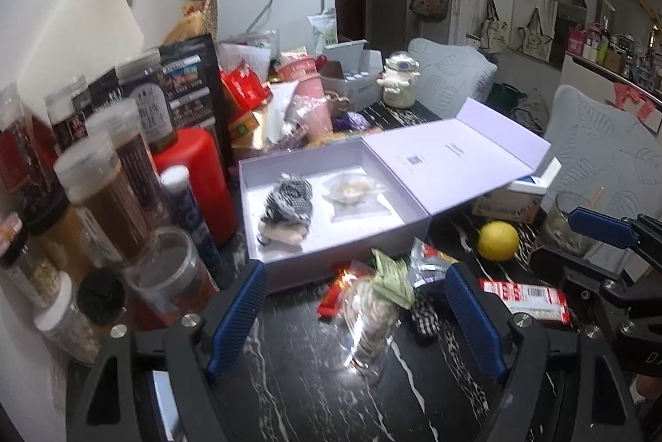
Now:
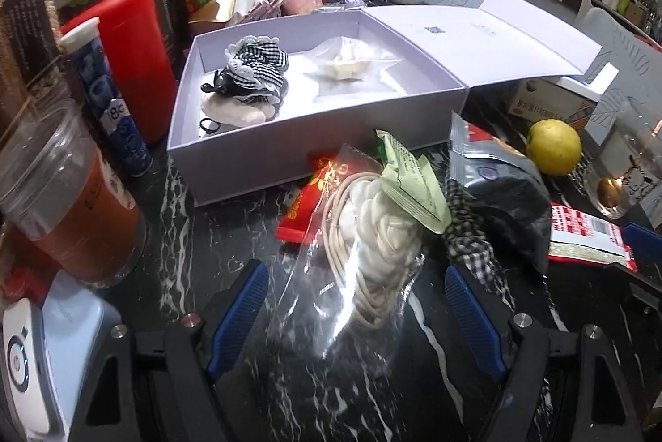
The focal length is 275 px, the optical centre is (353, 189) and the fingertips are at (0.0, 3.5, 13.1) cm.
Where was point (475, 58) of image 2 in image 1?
[444, 182]
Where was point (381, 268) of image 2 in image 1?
[373, 327]
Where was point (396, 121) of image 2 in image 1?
[384, 241]
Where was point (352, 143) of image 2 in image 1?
[357, 257]
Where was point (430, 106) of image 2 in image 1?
[406, 231]
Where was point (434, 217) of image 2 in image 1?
[404, 300]
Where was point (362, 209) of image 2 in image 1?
[363, 298]
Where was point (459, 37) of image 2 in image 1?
[433, 163]
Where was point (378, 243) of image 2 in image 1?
[371, 314]
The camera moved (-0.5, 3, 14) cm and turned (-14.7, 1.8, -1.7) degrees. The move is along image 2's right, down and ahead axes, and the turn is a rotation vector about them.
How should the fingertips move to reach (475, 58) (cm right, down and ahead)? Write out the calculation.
Match in image 1: (444, 182)
Lens distortion: too large to triangulate
Depth by eye ≈ 22.5 cm
Right of the camera ≈ 11.8 cm
Down from the camera ≈ -12.6 cm
From the fingertips = (right, down, depth) - fingertips = (11.8, -12.6, 22.5) - (0.0, 3.5, 13.1) = (11.8, -16.1, 9.4) cm
Between the fingers? no
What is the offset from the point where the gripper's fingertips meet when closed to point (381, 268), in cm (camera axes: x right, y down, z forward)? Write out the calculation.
Match in image 1: (373, 327)
Lens distortion: too large to triangulate
Depth by eye ≈ 13.8 cm
Right of the camera = (x - centre x) * depth / focal length = (381 - 353) * 13.8 / 275 = 1.4 cm
Down from the camera = (y - centre y) * depth / focal length = (268 - 189) * 13.8 / 275 = 4.0 cm
From the fingertips = (right, down, depth) - fingertips = (1.4, 4.0, 13.8) - (0.0, 3.5, 13.1) = (1.4, 0.5, 0.7) cm
Between the fingers? maybe
